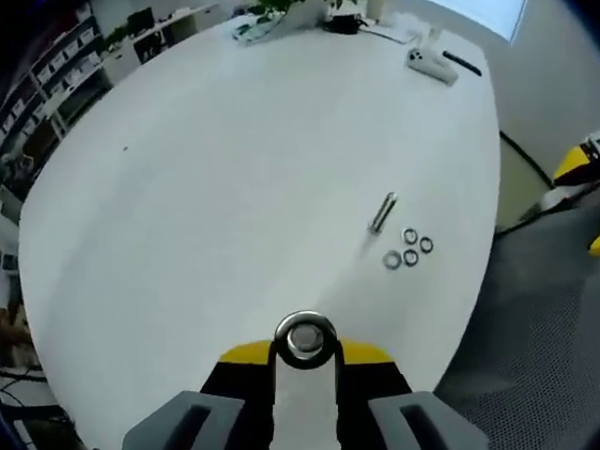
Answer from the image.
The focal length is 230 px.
Prompt: Depth comparison between pixel x=308, y=366 and pixel x=286, y=206: which is farther?
Response: pixel x=286, y=206

Prompt: Work out how far pixel x=350, y=48 is from pixel x=378, y=174. Answer in centimetres. Round it.
Response: 46 cm

Prompt: Would pixel x=350, y=48 be farther from the viewpoint than pixel x=378, y=174?
Response: yep

Prompt: Compare pixel x=255, y=317 with pixel x=272, y=82: which one is closer to the camera?
Response: pixel x=255, y=317

Prompt: How far is pixel x=272, y=82 away from pixel x=293, y=359? Answer in centimetres. Round it.
Response: 43 cm

Prompt: Depth of pixel x=293, y=359 from the viewer? Answer in centimetres. Round it.
Response: 11 cm

